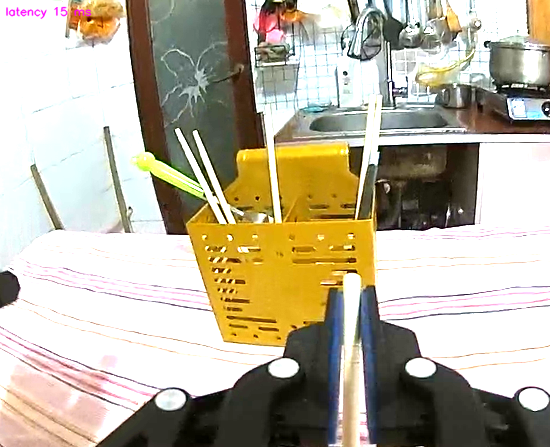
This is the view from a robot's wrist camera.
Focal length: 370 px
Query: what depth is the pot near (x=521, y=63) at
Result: Around 89.5 cm
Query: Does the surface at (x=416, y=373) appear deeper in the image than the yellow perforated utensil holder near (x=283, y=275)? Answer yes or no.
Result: No
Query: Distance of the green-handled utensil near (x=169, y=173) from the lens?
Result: Around 33.8 cm
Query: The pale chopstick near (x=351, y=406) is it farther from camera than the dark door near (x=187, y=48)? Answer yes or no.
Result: No
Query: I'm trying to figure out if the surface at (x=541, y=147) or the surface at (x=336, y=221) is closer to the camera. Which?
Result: The surface at (x=336, y=221)
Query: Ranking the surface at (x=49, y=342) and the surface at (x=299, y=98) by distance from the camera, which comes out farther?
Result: The surface at (x=299, y=98)
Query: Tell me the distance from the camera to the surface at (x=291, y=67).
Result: Around 145.0 cm
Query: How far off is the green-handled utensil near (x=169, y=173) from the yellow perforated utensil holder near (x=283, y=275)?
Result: Around 14.5 cm
